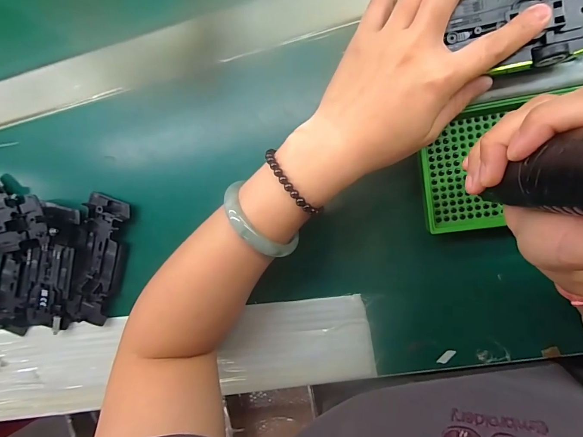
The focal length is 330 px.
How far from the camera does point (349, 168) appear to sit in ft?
0.678

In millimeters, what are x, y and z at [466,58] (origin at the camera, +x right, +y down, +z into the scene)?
(101, -92, 182)

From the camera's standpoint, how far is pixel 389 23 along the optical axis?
197mm

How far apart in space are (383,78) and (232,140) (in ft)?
0.512

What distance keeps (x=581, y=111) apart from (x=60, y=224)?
1.283ft

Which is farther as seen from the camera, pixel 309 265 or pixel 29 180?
pixel 29 180

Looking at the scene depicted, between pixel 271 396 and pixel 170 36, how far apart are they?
567 mm

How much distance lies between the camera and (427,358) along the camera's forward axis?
0.279 meters

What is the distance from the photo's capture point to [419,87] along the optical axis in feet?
0.608

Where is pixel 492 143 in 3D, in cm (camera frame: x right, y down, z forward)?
(9.7, -3.6, 15.0)

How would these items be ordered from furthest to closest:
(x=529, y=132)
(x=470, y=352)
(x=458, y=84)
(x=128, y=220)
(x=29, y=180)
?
(x=29, y=180)
(x=128, y=220)
(x=470, y=352)
(x=458, y=84)
(x=529, y=132)

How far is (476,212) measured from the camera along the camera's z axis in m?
0.244

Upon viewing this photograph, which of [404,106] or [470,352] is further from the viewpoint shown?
[470,352]

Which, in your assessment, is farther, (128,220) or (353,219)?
(128,220)

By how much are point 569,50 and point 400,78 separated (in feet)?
0.368

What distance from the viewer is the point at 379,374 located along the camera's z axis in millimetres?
290

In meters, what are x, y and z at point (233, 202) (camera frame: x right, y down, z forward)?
(-0.037, -0.010, 0.228)

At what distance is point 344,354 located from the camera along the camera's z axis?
0.296m

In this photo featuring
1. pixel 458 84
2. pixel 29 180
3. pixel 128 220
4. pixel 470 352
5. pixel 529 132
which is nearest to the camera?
pixel 529 132

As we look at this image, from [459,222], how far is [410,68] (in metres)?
0.126

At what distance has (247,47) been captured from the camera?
26.7cm

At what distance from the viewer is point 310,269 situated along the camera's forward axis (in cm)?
31.0

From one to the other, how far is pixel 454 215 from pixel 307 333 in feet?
0.542
